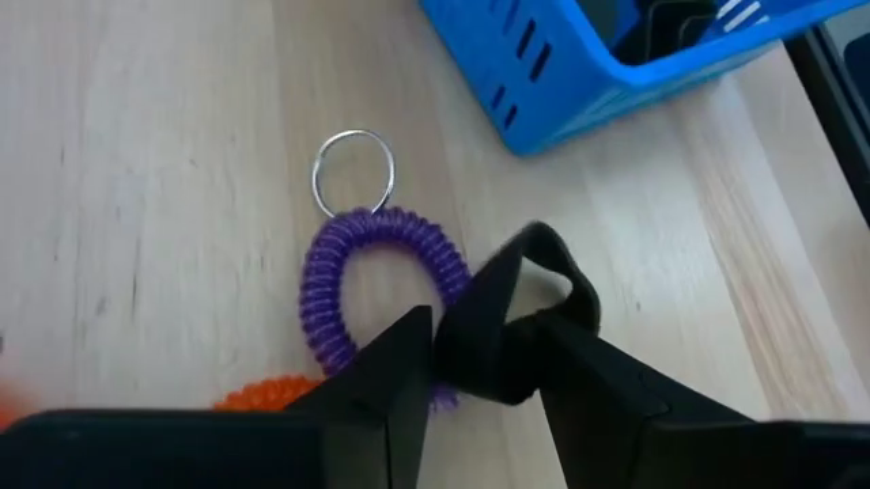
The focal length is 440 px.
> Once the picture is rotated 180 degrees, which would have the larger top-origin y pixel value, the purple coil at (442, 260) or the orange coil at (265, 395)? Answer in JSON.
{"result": "the purple coil"}
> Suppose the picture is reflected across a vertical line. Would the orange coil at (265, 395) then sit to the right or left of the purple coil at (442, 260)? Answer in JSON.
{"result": "right"}
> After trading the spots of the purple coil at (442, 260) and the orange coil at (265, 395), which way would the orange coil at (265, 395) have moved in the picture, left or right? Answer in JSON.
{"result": "right"}
